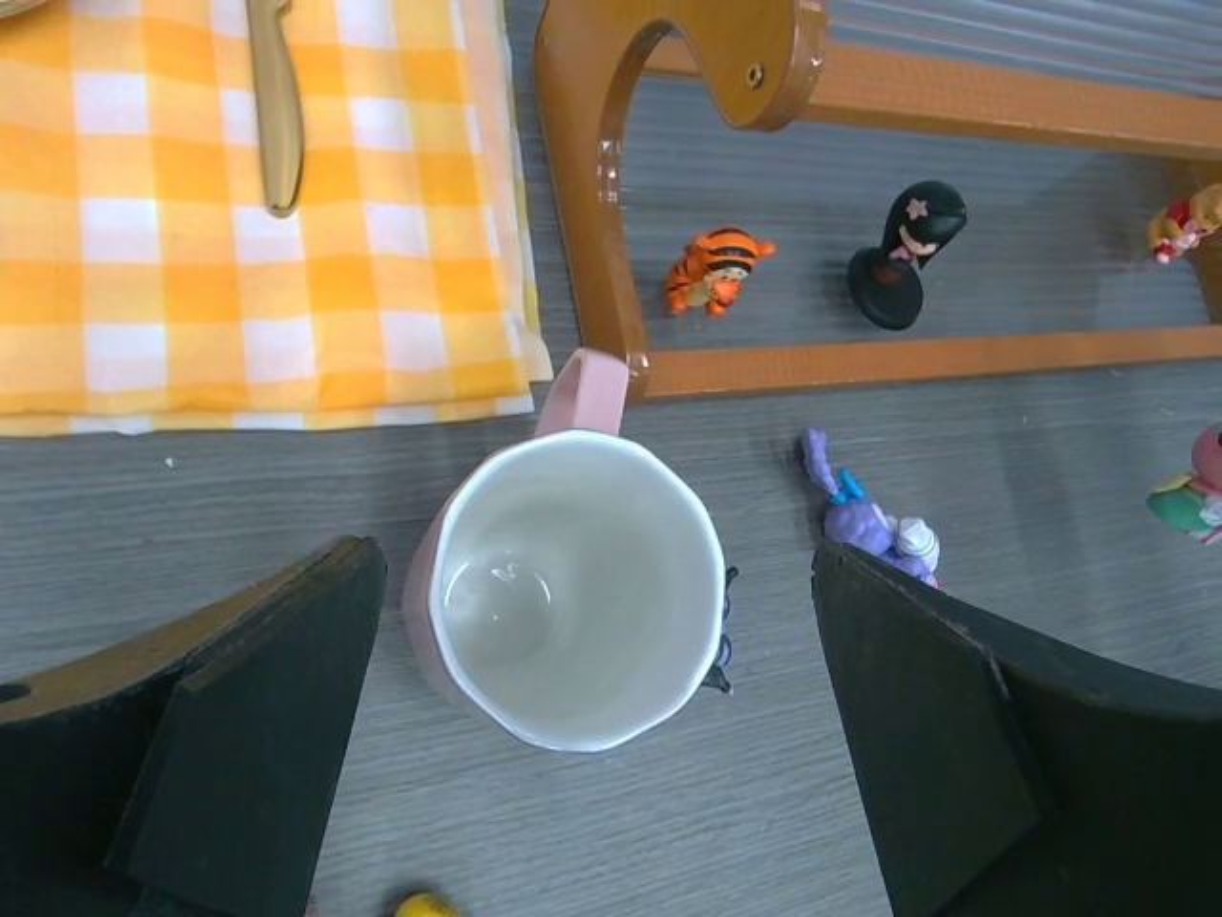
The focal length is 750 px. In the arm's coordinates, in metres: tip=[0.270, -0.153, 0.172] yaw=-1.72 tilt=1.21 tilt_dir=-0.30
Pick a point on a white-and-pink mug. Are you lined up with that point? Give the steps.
White-and-pink mug: pixel (566, 587)
Spot straight below the gripper: (459, 620)
Gap right in the image ≈ 0.037 m
Gap up in the image ≈ 0.013 m
Image right, in the arm's axes = (cos(yaw), sin(yaw)) = (cos(-1.72), sin(-1.72)) = (-0.149, -0.989)
Image up, in the arm's axes = (-sin(yaw), cos(yaw)) = (0.989, -0.149)
Move = gap right × image right + gap up × image up = 0.037 × (-0.149, -0.989) + 0.013 × (0.989, -0.149) = (0.007, -0.039) m
Target = tip + move = (0.270, -0.153) + (0.007, -0.039) = (0.277, -0.192) m
Length of the move = √(0.007² + (-0.039)²) = 0.040 m
Lined up (within 0.02 m)? 0.040 ≥ 0.02, so no
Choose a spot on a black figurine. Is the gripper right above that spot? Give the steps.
Black figurine: pixel (927, 218)
Spot straight below the gripper: (459, 620)
Gap right in the image ≈ 0.189 m
Gap up in the image ≈ 0.178 m
Image right, in the arm's axes = (cos(yaw), sin(yaw)) = (cos(-1.72), sin(-1.72)) = (-0.149, -0.989)
Image up, in the arm's axes = (-sin(yaw), cos(yaw)) = (0.989, -0.149)
Move = gap right × image right + gap up × image up = 0.189 × (-0.149, -0.989) + 0.178 × (0.989, -0.149) = (0.148, -0.213) m
Target = tip + move = (0.270, -0.153) + (0.148, -0.213) = (0.418, -0.366) m
Length of the move = √(0.148² + (-0.213)²) = 0.259 m
Lined up (within 0.02 m)? 0.259 ≥ 0.02, so no
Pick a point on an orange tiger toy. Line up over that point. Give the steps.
Orange tiger toy: pixel (718, 258)
Spot straight below the gripper: (459, 620)
Gap right in the image ≈ 0.085 m
Gap up in the image ≈ 0.139 m
Image right, in the arm's axes = (cos(yaw), sin(yaw)) = (cos(-1.72), sin(-1.72)) = (-0.149, -0.989)
Image up, in the arm's axes = (-sin(yaw), cos(yaw)) = (0.989, -0.149)
Move = gap right × image right + gap up × image up = 0.085 × (-0.149, -0.989) + 0.139 × (0.989, -0.149) = (0.125, -0.105) m
Target = tip + move = (0.270, -0.153) + (0.125, -0.105) = (0.395, -0.258) m
Length of the move = √(0.125² + (-0.105)²) = 0.163 m
Lined up to begin with (within 0.02 m)? 0.163 ≥ 0.02, so no
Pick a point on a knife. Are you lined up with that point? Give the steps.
Knife: pixel (277, 100)
Spot straight below the gripper: (459, 620)
Gap right in the image ≈ -0.088 m
Gap up in the image ≈ 0.207 m
Image right, in the arm's axes = (cos(yaw), sin(yaw)) = (cos(-1.72), sin(-1.72)) = (-0.149, -0.989)
Image up, in the arm's axes = (-sin(yaw), cos(yaw)) = (0.989, -0.149)
Move = gap right × image right + gap up × image up = -0.088 × (-0.149, -0.989) + 0.207 × (0.989, -0.149) = (0.218, 0.056) m
Target = tip + move = (0.270, -0.153) + (0.218, 0.056) = (0.488, -0.097) m
Length of the move = √(0.218² + 0.056²) = 0.225 m
Lined up (within 0.02 m)? 0.225 ≥ 0.02, so no
